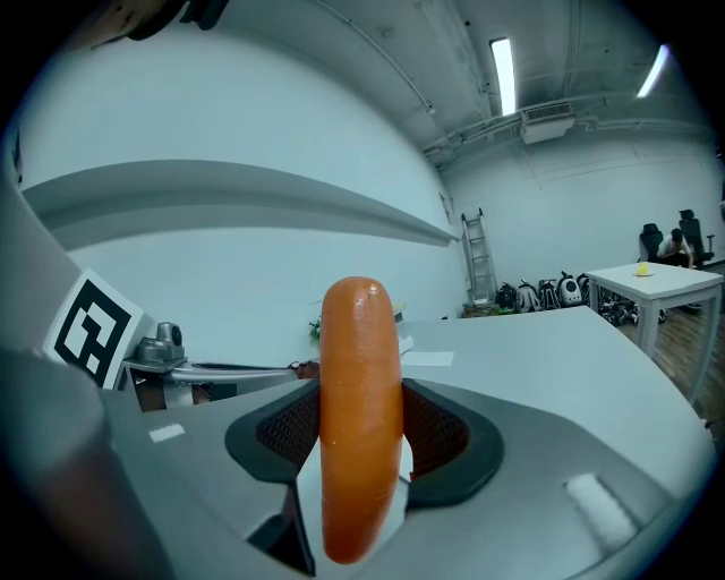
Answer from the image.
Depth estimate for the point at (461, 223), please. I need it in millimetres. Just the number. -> 2765
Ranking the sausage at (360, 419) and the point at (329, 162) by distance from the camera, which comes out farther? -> point at (329, 162)
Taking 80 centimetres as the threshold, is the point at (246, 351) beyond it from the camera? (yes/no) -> No.
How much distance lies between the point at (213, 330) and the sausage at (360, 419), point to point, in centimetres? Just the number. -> 57.9
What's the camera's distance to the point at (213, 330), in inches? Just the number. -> 16.7
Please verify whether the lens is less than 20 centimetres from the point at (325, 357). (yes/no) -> Yes.
